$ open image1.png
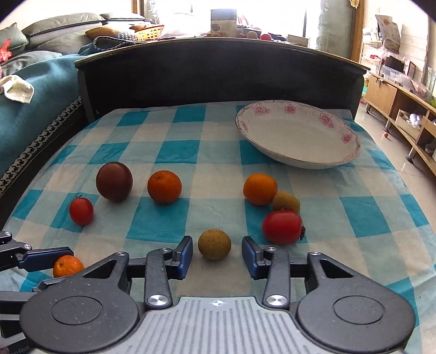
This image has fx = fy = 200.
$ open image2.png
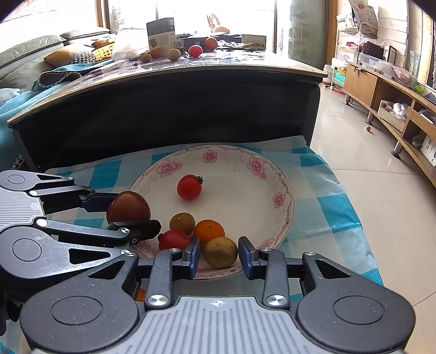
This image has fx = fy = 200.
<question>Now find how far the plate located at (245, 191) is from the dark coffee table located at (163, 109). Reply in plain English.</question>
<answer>Best guess: 16.7 cm.</answer>
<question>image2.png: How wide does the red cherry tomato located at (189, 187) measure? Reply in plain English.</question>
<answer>2.9 cm, roughly.</answer>
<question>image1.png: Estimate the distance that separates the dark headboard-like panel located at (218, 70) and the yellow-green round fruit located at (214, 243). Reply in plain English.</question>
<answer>It comes to 31.7 cm.</answer>
